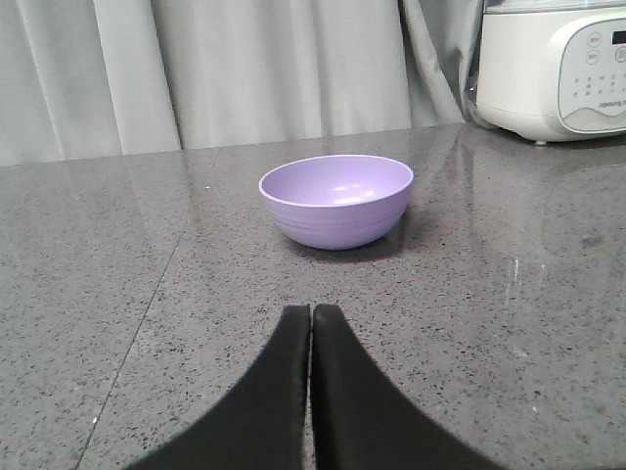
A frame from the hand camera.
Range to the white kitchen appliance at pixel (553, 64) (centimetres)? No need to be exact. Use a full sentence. The white kitchen appliance at pixel (553, 64) has a depth from the camera of 58 centimetres.
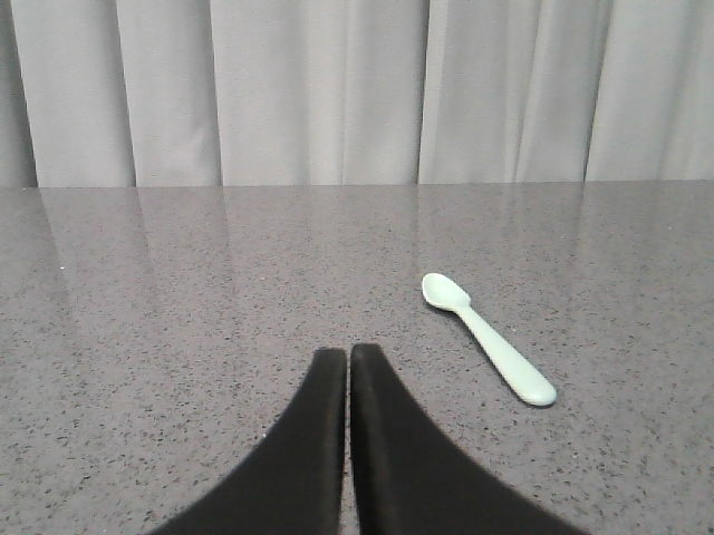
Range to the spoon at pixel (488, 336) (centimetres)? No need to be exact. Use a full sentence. The spoon at pixel (488, 336) has a depth from the camera of 36 centimetres.
